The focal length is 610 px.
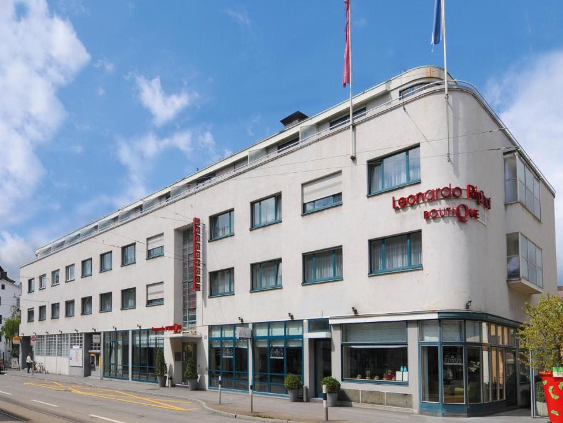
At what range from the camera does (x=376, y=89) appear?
95.3 ft

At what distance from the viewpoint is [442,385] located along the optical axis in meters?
20.6

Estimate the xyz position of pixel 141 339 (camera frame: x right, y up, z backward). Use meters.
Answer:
(-9.16, -8.33, -39.76)

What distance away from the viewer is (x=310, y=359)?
1024 inches

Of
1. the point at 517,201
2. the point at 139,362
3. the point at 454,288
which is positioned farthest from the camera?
the point at 139,362

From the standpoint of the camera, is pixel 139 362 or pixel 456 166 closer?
pixel 456 166

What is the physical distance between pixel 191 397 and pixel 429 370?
1183 cm

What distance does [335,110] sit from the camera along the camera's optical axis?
31144 mm

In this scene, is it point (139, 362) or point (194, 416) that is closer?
point (194, 416)

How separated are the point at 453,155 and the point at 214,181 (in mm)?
15389

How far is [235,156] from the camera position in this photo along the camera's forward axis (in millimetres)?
38345

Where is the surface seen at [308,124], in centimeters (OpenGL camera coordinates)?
(147, 471, -3302)

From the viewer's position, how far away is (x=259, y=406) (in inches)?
935

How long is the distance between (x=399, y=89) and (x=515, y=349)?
1245 cm

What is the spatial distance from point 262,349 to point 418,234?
416 inches

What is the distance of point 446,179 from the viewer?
2189cm

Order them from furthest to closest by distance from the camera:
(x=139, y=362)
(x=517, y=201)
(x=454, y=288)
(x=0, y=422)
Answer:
(x=139, y=362) → (x=517, y=201) → (x=454, y=288) → (x=0, y=422)

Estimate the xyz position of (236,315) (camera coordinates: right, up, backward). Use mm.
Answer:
(-2305, -5275, -30964)

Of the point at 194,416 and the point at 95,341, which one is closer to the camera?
the point at 194,416

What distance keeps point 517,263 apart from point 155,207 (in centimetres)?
2328

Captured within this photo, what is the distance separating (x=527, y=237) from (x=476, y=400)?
9.03 metres

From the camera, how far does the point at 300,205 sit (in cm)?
2754

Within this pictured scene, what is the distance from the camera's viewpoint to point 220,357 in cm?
3179
